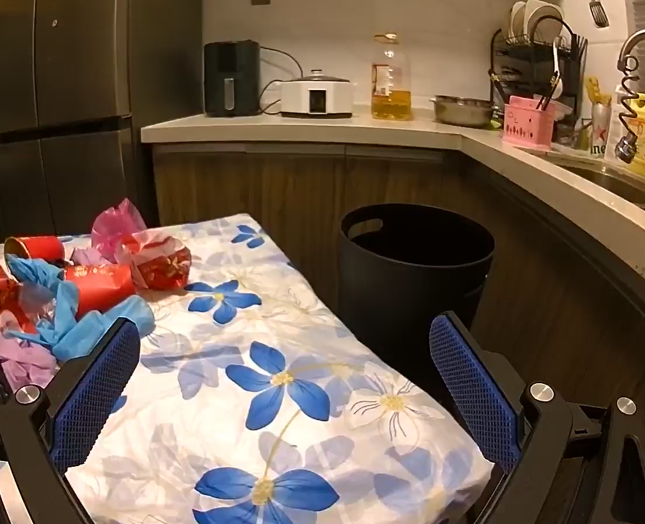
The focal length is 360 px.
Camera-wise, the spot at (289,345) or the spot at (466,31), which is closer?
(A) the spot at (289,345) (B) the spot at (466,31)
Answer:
A
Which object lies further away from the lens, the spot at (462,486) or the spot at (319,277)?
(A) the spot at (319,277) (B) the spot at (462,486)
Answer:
A
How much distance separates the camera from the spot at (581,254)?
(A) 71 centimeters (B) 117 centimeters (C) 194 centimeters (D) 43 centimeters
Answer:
D
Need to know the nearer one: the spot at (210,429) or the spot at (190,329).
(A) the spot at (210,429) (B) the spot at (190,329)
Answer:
A
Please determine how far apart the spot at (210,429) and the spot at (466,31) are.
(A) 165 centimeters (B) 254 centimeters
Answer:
A
